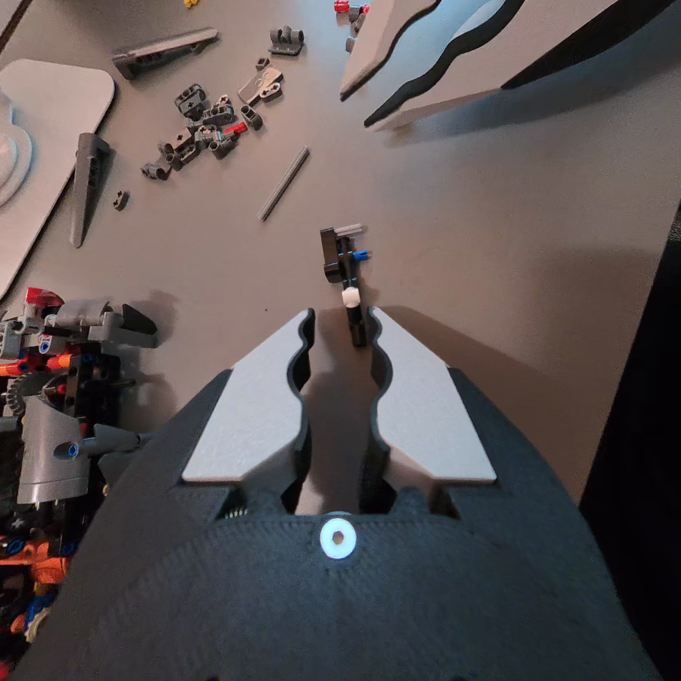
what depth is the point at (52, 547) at Around 14.0 centimetres.
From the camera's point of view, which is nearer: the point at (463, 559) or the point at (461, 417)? The point at (463, 559).
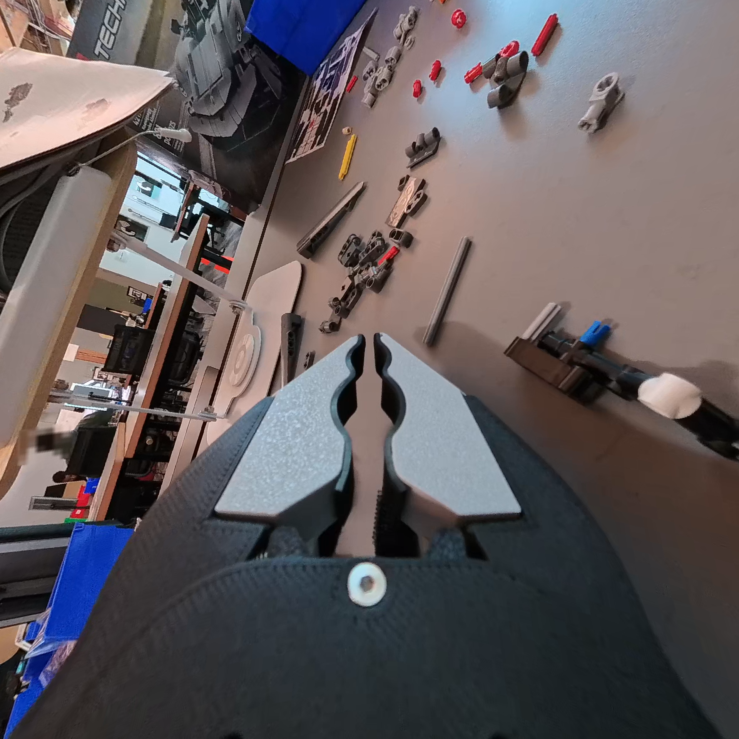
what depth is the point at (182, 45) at Around 43.5 centimetres.
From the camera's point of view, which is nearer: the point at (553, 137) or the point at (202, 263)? The point at (553, 137).
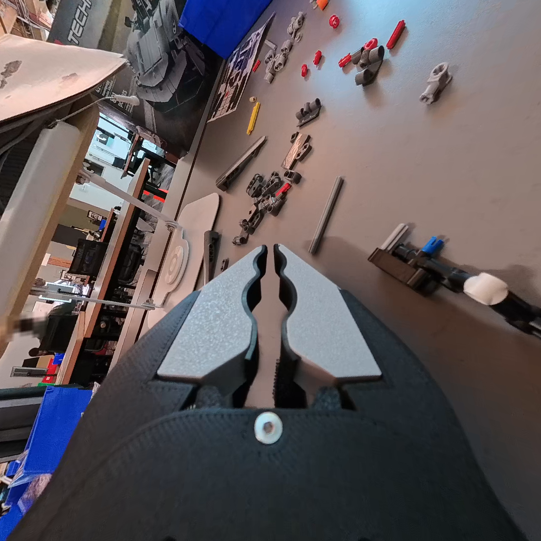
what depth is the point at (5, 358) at Around 339.0 centimetres.
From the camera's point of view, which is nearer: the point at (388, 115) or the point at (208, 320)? The point at (208, 320).
